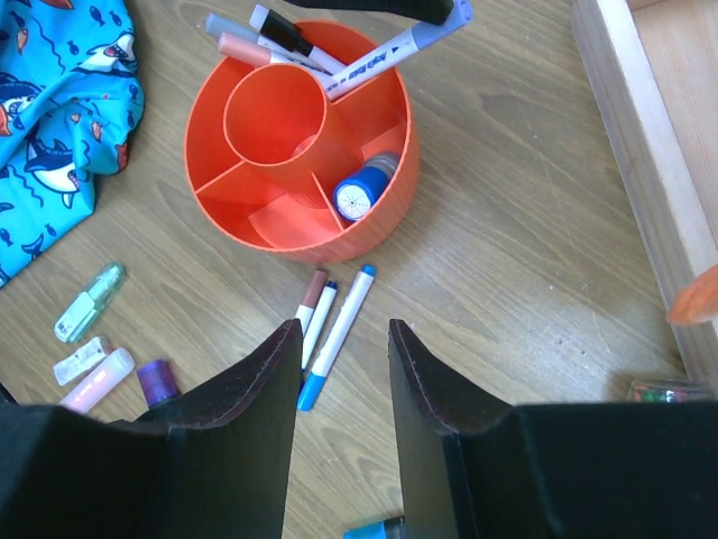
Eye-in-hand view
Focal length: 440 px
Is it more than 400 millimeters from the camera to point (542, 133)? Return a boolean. false
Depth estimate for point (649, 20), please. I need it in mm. 317 millimeters
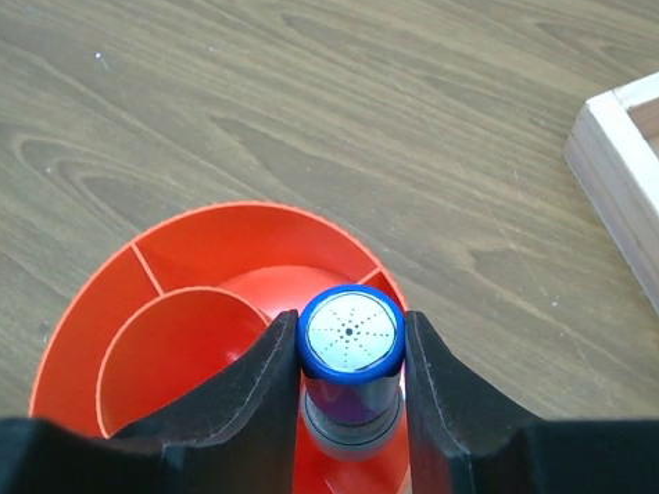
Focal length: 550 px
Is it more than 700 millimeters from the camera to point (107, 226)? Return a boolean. false
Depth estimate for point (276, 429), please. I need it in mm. 94 millimeters
